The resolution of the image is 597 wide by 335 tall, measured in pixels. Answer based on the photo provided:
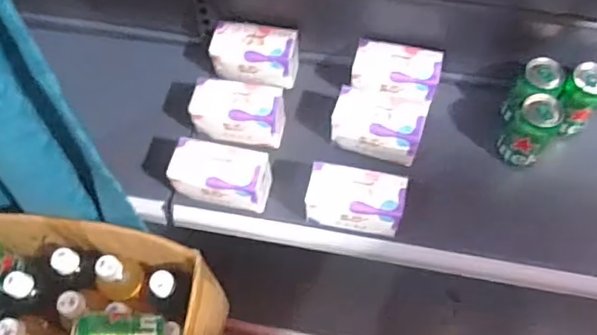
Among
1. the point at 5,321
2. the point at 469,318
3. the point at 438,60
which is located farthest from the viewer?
the point at 469,318

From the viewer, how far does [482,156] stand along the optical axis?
87.1cm

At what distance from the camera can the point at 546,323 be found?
1273 millimetres

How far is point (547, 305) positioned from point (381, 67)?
0.79 meters

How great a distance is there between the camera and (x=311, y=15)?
85.5 centimetres

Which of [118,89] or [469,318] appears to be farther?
[469,318]

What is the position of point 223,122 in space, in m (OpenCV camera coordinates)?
(-0.112, -0.066, 0.814)

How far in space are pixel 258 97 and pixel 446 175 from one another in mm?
328

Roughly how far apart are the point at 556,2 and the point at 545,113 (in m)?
0.16

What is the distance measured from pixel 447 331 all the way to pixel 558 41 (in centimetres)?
76.1

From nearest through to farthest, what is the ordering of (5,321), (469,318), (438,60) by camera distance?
(5,321), (438,60), (469,318)

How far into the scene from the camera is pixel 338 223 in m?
0.74

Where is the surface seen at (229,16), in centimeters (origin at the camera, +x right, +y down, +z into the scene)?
(-10.6, -23.3, 84.6)

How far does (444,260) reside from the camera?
842 mm

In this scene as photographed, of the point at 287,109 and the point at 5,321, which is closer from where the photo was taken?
the point at 5,321

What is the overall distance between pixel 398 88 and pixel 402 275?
61.2 cm

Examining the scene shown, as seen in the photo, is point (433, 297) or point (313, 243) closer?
point (313, 243)

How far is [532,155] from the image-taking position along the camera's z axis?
787mm

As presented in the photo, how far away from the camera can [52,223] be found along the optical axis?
77.1 cm

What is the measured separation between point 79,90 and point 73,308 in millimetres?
321

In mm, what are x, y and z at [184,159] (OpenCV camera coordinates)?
(-155, -11, 748)

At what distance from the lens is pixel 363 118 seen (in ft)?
2.55

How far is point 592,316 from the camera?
1230 millimetres
